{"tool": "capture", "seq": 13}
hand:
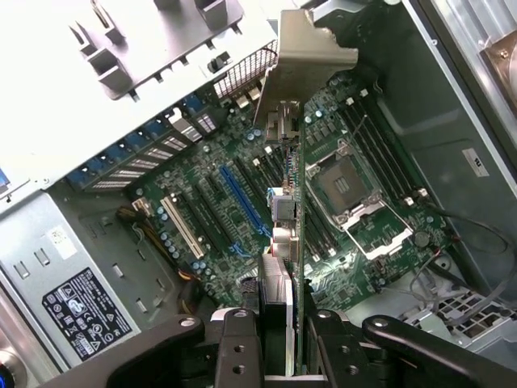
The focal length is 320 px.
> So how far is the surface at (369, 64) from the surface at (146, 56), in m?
0.278 m
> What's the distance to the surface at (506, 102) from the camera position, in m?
0.427 m
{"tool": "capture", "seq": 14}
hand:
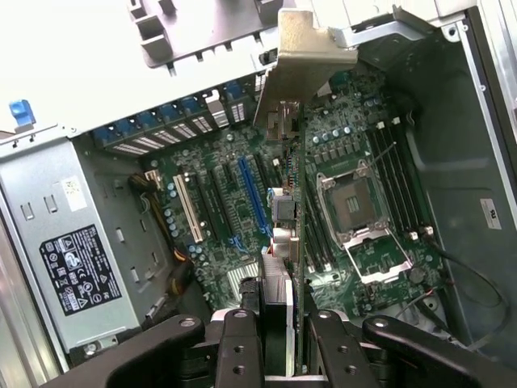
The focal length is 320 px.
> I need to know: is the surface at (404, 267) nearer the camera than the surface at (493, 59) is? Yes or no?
No
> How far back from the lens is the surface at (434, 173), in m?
0.371 m
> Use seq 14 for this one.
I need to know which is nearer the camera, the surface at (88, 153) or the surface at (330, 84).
The surface at (88, 153)
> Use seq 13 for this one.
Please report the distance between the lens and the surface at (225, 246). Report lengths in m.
0.404 m
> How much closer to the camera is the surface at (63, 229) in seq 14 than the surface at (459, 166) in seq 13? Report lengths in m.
0.067 m
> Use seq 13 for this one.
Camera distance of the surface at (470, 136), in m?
0.276 m
